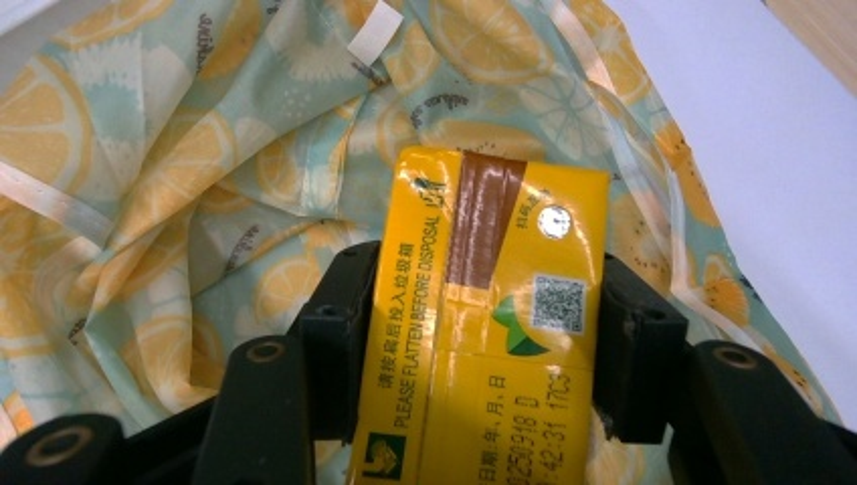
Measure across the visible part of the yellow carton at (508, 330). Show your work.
Real size ~ 3.3 cm
Endpoints: (373, 312), (595, 343)
Apparent size = sqrt((595 - 373)**2 + (343 - 312)**2) = 224 px
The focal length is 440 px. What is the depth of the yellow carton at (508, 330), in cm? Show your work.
Depth = focal length * real size / apparent size = 440 * 3.3 / 224 = 6.5 cm
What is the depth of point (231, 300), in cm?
16.9
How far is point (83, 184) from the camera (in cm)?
11.3
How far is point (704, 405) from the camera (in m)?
0.061
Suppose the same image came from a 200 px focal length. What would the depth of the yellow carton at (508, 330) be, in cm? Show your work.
Depth = focal length * real size / apparent size = 200 * 3.3 / 224 = 2.9 cm
